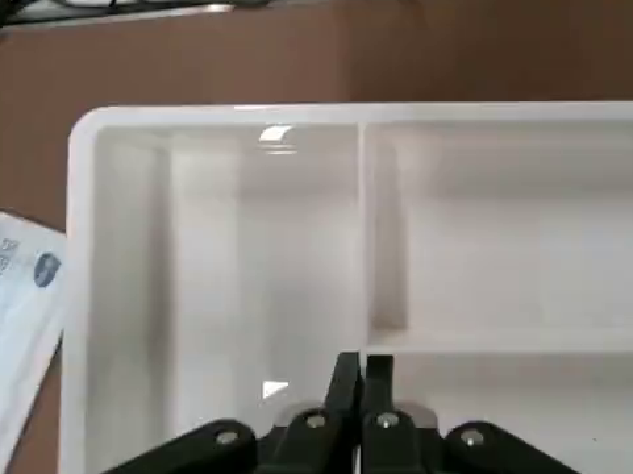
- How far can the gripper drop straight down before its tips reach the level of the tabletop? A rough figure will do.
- about 24 cm
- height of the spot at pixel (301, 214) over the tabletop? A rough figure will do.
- about 22 cm
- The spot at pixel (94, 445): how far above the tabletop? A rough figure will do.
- about 24 cm
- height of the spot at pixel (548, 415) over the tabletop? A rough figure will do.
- about 21 cm
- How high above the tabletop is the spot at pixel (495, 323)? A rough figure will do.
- about 21 cm
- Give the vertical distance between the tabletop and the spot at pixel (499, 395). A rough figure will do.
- about 21 cm
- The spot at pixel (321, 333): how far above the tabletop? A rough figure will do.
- about 22 cm
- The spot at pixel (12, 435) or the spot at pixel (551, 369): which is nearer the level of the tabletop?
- the spot at pixel (12, 435)
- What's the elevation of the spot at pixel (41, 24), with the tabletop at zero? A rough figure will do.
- about 0 cm
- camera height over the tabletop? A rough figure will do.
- about 40 cm
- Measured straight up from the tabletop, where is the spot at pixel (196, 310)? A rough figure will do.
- about 21 cm
